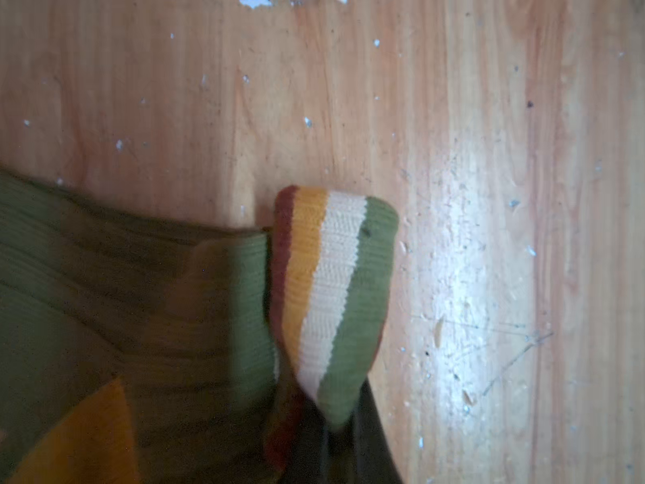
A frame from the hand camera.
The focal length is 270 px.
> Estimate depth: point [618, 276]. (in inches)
4.1 in
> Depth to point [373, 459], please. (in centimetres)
6.1 cm
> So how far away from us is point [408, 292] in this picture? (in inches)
4.2 in
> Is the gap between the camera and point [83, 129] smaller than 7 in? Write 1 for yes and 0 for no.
1
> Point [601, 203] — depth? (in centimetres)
10.3 cm
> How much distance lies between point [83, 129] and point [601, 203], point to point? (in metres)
0.207 m
